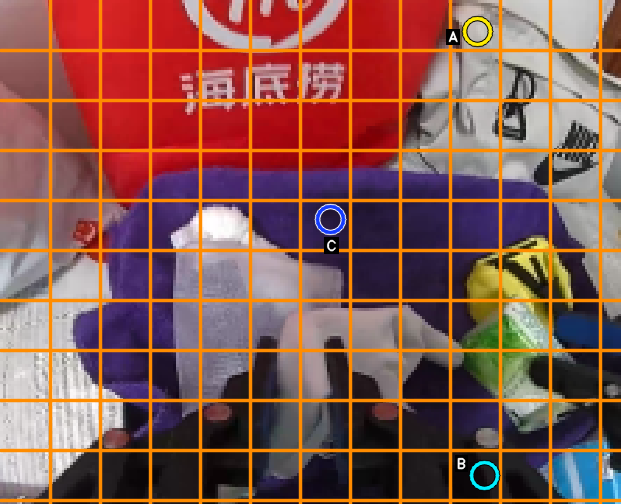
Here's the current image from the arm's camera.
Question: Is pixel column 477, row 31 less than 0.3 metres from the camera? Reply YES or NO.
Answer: YES

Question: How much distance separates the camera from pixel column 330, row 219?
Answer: approximately 0.227 metres

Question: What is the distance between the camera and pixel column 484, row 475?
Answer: approximately 0.053 metres

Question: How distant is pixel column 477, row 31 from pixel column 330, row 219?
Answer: approximately 0.197 metres

